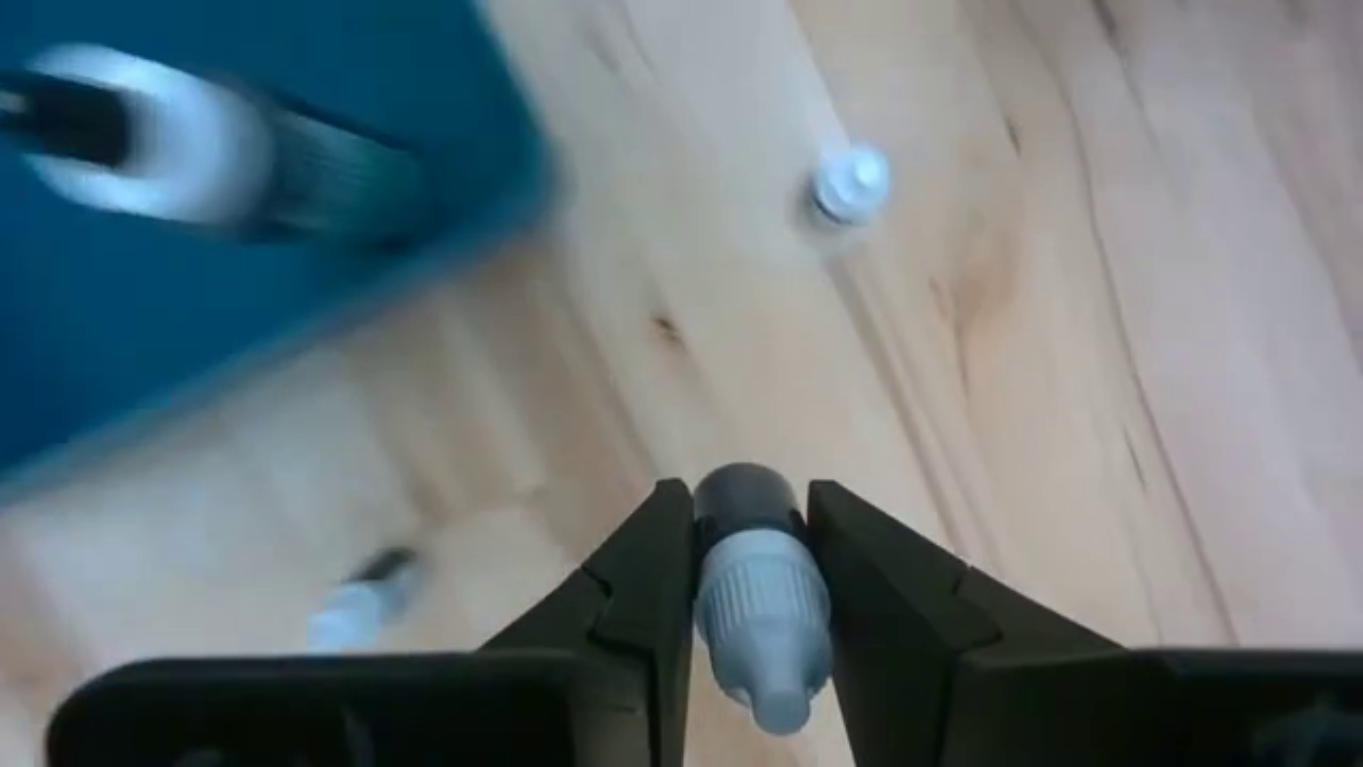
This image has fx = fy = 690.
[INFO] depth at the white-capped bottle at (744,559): 8 cm
